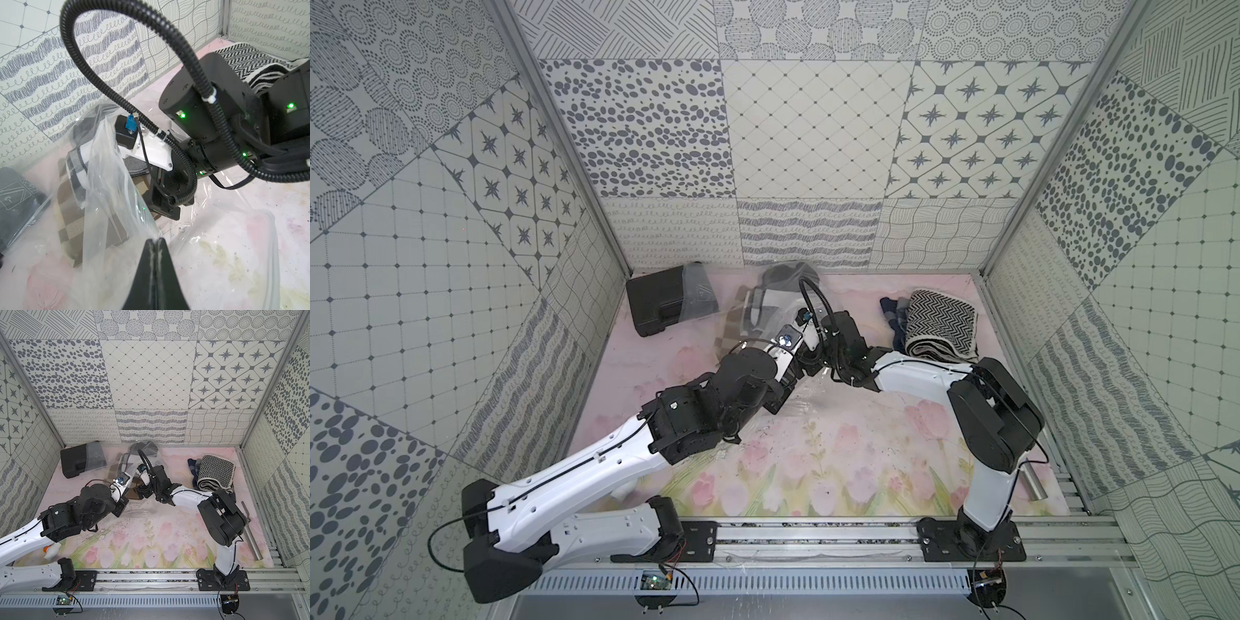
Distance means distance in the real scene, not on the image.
Input: Compute the norm of the vector from the point at column 201, row 297 to the point at column 38, row 190.
Output: around 19.1 inches
Input: Would you say the point at column 265, row 25 is behind the point at column 191, row 240, depth-wise, from the camera's view? True or false?
Output: true
Input: The point at column 8, row 106 from the point at column 265, row 25, distance?
Output: around 34.0 inches
Input: Say how far the point at column 193, row 296 is from the point at column 89, row 89.
Output: around 22.7 inches
Input: Find the depth of the point at column 193, row 296.
Output: around 12.1 inches
Input: How far away from the viewer does the point at column 38, row 190 sit?
Output: around 20.1 inches
Input: For this image, determine the depth of the point at column 201, row 297.
Output: around 12.0 inches
